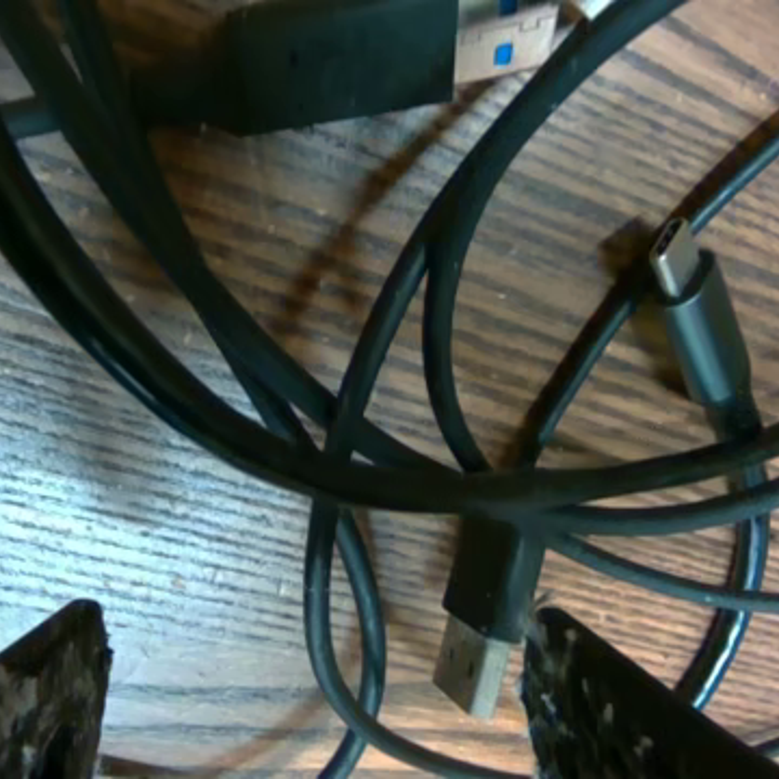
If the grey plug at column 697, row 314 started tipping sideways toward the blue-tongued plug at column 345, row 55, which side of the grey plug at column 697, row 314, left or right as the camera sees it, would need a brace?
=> Left.
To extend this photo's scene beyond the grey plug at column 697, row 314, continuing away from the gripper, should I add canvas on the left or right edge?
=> Right.
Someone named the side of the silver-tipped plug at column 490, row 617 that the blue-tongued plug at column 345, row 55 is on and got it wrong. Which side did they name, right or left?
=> Right.
